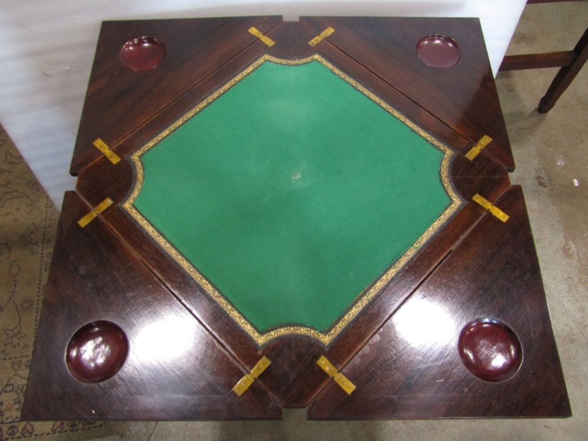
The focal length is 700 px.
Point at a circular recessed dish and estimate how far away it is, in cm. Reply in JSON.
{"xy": [490, 350], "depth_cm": 99.7}
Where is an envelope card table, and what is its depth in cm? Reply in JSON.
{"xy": [294, 230], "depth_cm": 108.2}
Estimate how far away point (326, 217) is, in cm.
109.3
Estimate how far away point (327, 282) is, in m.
1.042
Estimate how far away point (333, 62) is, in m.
1.229
